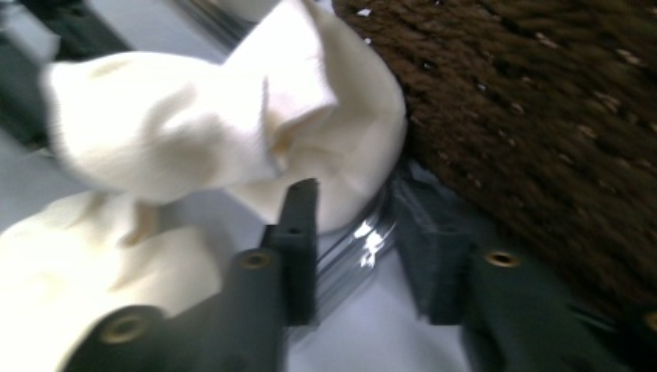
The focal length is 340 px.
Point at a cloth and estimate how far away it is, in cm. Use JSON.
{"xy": [174, 126], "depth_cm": 6.7}
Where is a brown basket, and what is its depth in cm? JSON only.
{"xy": [526, 73], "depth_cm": 7.3}
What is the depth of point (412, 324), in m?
0.109
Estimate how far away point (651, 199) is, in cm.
7.0
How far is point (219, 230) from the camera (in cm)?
13.5
